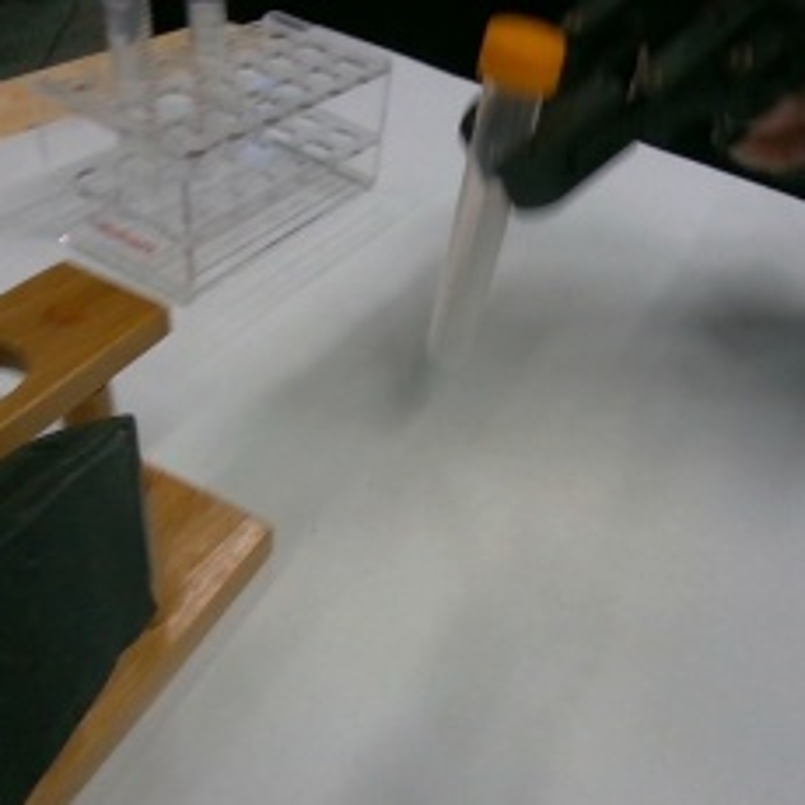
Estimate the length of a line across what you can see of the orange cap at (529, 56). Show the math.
Actual span ≈ 2.0 cm
Opposite edges: (486, 45), (560, 64)
Apparent span = sqrt((560 - 486)^2 + (64 - 45)^2) = 76 px
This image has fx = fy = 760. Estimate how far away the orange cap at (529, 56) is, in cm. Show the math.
Depth = focal length * actual span / apparent span = 760 * 2.0 / 76 = 20.0 cm
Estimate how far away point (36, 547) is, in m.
0.068
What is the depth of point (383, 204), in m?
0.427
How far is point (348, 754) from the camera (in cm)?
20.6
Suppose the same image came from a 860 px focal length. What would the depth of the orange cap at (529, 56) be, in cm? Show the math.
Depth = focal length * actual span / apparent span = 860 * 2.0 / 76 = 22.6 cm
